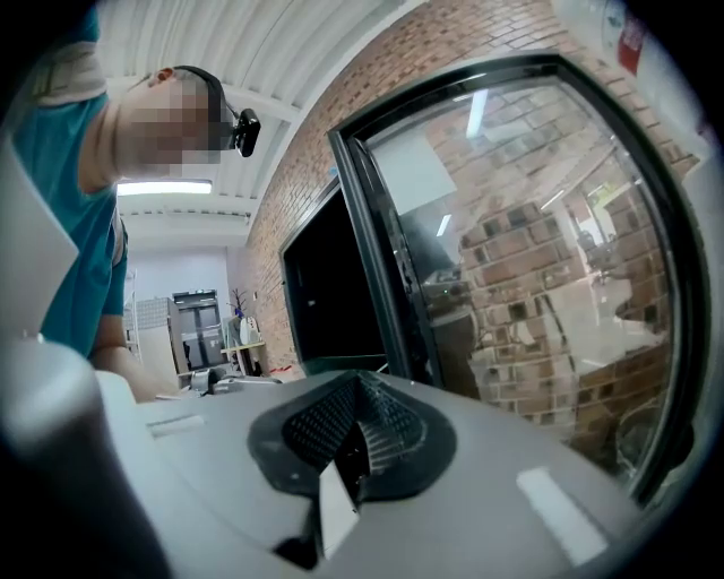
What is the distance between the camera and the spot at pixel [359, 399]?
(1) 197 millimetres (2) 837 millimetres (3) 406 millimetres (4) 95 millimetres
4
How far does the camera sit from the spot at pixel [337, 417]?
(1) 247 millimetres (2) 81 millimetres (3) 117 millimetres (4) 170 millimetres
2
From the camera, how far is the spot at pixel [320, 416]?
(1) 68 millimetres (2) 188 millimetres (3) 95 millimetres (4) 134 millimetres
1
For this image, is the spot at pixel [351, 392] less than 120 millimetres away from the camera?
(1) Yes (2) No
1
